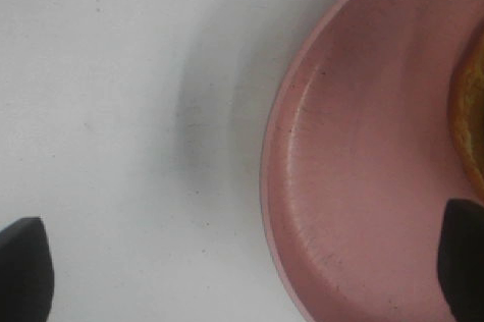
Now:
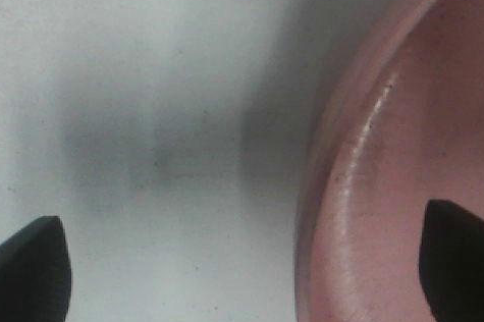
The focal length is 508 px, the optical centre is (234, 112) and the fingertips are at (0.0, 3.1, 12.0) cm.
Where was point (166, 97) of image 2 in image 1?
[188, 71]
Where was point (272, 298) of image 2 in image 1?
[247, 217]
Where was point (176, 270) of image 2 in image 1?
[183, 192]
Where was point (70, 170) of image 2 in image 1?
[125, 115]
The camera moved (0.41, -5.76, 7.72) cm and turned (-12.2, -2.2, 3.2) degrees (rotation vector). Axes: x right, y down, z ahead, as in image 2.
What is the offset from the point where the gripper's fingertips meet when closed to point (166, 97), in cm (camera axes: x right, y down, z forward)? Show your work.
In image 1: (188, 71)
Lens distortion: small
Corrected for the turn = (188, 71) rotated by (12.2, 2.2, -3.2) degrees = (201, -39)
Disparity in y = -39 - 97 = -136 px
Pixels from centre = -39 - 112 = -151 px
Depth = (focal length * move down - pixels from centre * move ahead) / disparity = (508 * (-5.76) - (-151) * 7.72) / (-136) = (-2926.08 - (-1165.72)) / (-136) = -1760.36 / (-136) = 12.9 cm
Right of the camera = (x - centre x) * depth / focal length = (166 - 234) * 12.9 / 508 = -1.7 cm
Down from the camera = (y - centre y) * depth / focal length = (97 - 112) * 12.9 / 508 = -0.4 cm
From the fingertips = (right, down, depth) - fingertips = (-1.7, -0.4, 12.9) - (0.0, 3.1, 12.0) = (-1.7, -3.5, 0.9) cm
Would the fingertips close on that exact spot? no
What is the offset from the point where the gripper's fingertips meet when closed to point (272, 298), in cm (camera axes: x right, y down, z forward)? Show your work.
In image 1: (247, 217)
Lens distortion: small
Corrected for the turn = (247, 217) rotated by (12.2, 2.2, -3.2) degrees = (269, 106)
Disparity in y = 106 - 298 = -192 px
Pixels from centre = 106 - 112 = -6 px
Depth = (focal length * move down - pixels from centre * move ahead) / disparity = (508 * (-5.76) - (-6) * 7.72) / (-192) = (-2926.08 - (-46.32)) / (-192) = -2879.76 / (-192) = 15.0 cm
Right of the camera = (x - centre x) * depth / focal length = (272 - 234) * 15.0 / 508 = 1.1 cm
Down from the camera = (y - centre y) * depth / focal length = (298 - 112) * 15.0 / 508 = 5.5 cm
From the fingertips = (right, down, depth) - fingertips = (1.1, 5.5, 15.0) - (0.0, 3.1, 12.0) = (1.1, 2.4, 3.0) cm
Would the fingertips close on that exact spot? no
